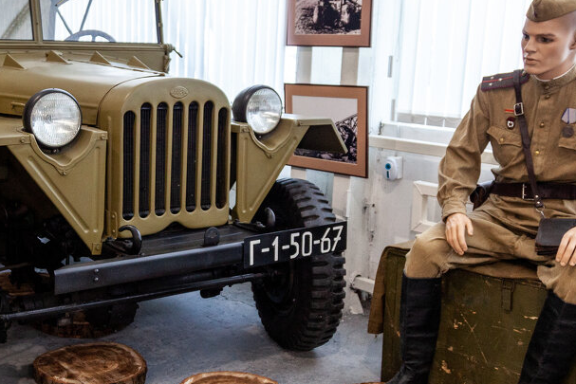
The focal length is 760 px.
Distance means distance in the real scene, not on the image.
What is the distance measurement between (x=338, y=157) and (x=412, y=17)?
0.77 m

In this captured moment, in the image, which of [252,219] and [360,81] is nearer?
[252,219]

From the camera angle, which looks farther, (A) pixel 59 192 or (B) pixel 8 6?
(B) pixel 8 6

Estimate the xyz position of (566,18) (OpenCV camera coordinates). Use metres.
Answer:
(0.86, -0.55, 2.53)

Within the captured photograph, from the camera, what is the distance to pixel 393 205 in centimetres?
375

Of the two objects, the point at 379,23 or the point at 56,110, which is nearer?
the point at 56,110

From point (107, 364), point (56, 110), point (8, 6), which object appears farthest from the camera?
point (8, 6)

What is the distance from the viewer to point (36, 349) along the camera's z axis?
10.7 feet

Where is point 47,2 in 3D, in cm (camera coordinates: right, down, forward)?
(-118, -94, 362)

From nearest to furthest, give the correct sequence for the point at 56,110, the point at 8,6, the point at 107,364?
the point at 56,110 < the point at 107,364 < the point at 8,6

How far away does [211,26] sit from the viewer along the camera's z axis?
451 cm

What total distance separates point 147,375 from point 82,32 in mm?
1782

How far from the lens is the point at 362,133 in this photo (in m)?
3.77

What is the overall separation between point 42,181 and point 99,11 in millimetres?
1644

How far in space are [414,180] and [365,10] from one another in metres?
0.83

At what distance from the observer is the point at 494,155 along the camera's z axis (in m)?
2.82

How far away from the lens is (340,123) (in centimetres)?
385

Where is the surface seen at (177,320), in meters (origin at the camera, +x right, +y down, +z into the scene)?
(-0.55, 0.64, 3.72)

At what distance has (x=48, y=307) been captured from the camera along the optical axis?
2581mm

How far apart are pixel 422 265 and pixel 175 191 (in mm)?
918

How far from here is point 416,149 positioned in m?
3.54

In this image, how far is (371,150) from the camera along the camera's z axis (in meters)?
3.80

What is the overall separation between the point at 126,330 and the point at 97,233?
1.06 meters
